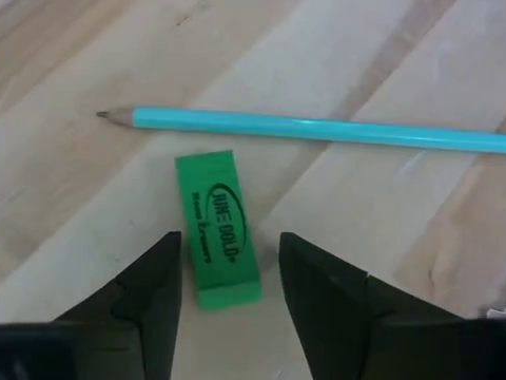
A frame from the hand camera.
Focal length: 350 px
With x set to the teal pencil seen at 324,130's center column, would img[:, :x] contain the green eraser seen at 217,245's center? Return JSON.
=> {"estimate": "yes"}
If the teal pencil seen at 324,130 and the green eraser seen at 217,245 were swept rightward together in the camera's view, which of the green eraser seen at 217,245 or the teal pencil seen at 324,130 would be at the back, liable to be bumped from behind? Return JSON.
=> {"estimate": "the green eraser"}
